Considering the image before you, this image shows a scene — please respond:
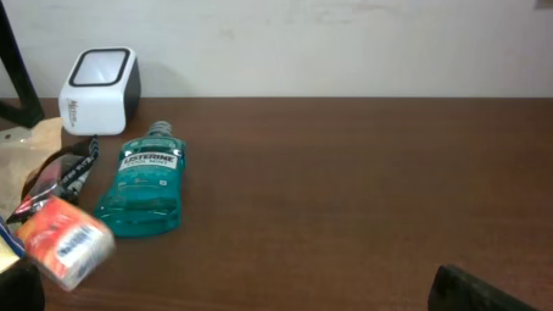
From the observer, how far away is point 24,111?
0.788 feet

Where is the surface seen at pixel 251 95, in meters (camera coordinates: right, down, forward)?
(-0.042, -0.097, 0.638)

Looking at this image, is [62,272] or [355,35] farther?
[355,35]

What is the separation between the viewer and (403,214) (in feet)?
1.272

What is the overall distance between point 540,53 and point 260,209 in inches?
19.11

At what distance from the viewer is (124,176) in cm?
37.5

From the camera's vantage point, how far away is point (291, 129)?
0.537 meters

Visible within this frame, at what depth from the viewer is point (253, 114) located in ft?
1.902

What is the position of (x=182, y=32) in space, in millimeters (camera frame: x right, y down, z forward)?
(-145, -188, 585)

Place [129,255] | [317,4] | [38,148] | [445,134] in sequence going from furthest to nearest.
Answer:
[317,4]
[445,134]
[38,148]
[129,255]

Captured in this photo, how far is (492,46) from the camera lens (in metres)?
0.596

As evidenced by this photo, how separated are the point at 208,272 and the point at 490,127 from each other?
41.8cm

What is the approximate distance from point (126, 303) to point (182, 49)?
0.415 m

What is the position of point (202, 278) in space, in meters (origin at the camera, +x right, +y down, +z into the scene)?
(-0.059, 0.098, 0.314)

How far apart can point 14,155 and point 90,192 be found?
103mm

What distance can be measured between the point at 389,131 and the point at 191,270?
0.327 m

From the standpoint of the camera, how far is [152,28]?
1.910 ft

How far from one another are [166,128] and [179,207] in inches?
5.82

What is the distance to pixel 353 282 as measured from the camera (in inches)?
12.47

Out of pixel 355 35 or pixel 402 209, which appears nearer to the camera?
pixel 402 209

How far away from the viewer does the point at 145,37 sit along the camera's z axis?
589 millimetres

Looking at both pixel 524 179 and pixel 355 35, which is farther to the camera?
pixel 355 35

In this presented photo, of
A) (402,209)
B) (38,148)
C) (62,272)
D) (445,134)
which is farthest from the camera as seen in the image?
(445,134)
